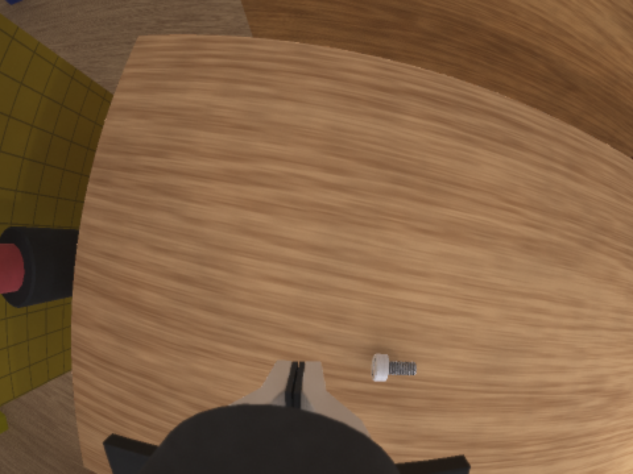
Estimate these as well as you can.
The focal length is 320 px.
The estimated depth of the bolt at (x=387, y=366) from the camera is 23.4cm.
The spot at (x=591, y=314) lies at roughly 25.1cm from the camera.
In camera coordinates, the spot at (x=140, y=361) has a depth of 25.9cm.
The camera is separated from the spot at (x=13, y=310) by 32.9cm.
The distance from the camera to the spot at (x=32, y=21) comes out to 122.8cm.
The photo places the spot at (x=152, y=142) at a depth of 26.1cm.
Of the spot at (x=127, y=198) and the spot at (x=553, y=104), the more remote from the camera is the spot at (x=553, y=104).
